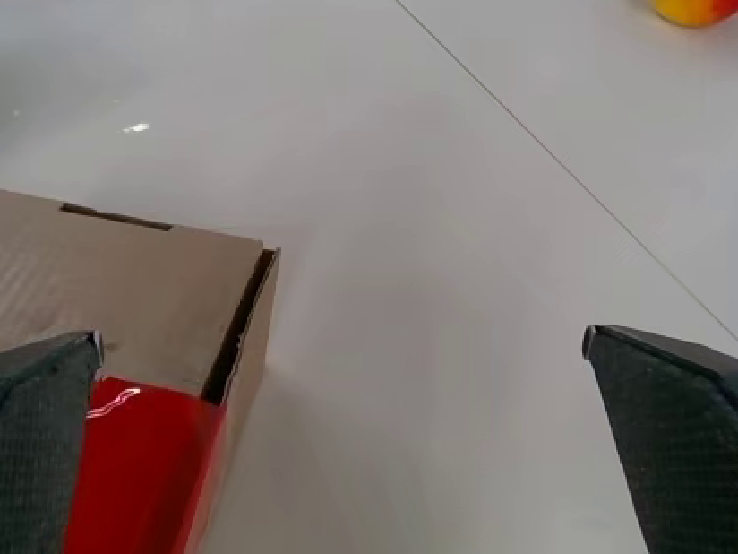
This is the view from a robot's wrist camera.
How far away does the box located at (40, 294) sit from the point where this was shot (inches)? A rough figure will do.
7in
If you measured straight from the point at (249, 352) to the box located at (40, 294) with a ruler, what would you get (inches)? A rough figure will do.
2in
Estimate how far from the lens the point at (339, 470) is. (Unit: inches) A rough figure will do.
9in
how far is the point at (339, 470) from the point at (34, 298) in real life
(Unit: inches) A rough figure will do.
4in
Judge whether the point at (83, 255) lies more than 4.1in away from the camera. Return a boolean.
true
